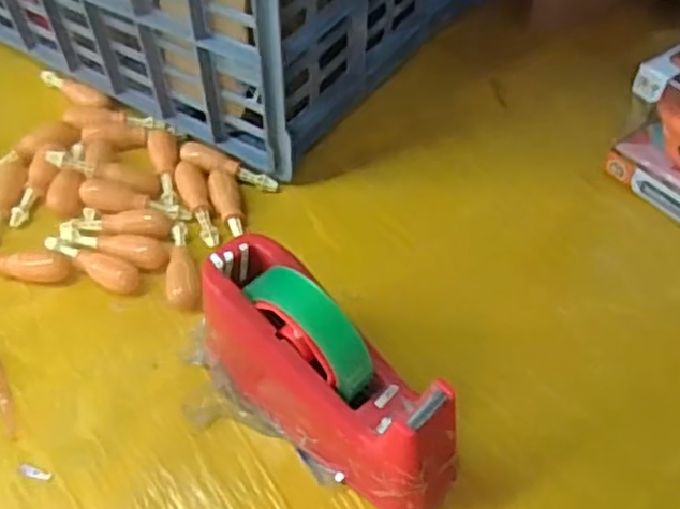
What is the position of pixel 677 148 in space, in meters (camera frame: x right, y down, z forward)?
(0.296, -0.092, 0.646)

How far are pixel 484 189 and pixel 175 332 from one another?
307 mm

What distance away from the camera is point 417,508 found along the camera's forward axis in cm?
44.8

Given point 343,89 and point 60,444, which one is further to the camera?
point 343,89

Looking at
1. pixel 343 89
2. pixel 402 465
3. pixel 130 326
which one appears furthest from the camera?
pixel 343 89

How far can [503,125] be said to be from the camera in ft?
2.44

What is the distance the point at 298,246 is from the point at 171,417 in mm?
183

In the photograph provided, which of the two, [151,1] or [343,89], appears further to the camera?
[343,89]

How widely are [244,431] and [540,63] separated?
527mm

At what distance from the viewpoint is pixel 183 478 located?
48.3cm

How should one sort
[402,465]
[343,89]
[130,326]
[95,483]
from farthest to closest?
[343,89]
[130,326]
[95,483]
[402,465]

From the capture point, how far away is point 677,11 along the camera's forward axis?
87.1 centimetres

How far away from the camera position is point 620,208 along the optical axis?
0.66 meters

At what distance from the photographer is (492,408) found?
528mm

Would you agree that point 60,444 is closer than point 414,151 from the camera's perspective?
Yes

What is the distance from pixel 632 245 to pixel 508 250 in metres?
0.11

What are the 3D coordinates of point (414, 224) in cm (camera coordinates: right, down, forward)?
(6.5, -2.6, 63.5)

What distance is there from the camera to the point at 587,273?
611 mm

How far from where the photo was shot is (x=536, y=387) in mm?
544

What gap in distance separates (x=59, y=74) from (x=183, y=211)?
0.25 metres

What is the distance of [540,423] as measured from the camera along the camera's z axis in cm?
52.4

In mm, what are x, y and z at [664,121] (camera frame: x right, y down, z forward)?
(287, -117, 653)

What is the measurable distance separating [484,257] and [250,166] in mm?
230
